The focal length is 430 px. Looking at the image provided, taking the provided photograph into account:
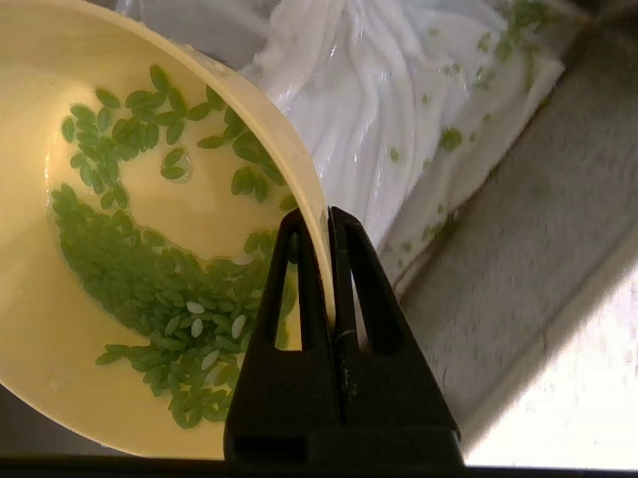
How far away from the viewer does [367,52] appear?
0.362 m

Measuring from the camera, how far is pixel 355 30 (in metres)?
0.356

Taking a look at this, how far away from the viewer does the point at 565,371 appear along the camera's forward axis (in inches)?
8.14

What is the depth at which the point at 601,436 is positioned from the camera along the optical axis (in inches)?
8.38

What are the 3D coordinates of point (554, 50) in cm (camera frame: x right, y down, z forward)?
(18.4, -14.8, 35.0)

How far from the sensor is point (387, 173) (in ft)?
1.265

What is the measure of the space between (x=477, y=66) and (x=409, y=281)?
0.194 metres

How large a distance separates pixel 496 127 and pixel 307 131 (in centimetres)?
15.7

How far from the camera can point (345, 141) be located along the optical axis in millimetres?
377

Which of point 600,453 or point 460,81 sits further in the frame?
point 460,81

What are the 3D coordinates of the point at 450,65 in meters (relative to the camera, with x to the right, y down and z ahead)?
(0.108, -0.145, 0.365)

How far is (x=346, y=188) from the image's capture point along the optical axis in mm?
385

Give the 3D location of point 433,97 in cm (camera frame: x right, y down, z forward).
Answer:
(9.6, -12.1, 37.1)

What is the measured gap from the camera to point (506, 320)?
254mm

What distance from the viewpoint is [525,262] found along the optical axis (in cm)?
26.9

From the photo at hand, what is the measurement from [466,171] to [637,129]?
0.478 ft

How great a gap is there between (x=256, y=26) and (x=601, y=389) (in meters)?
0.347

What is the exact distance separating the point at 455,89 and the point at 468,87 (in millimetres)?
10

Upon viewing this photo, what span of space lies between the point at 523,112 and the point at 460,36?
8.1 centimetres

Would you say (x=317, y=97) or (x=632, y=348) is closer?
(x=632, y=348)
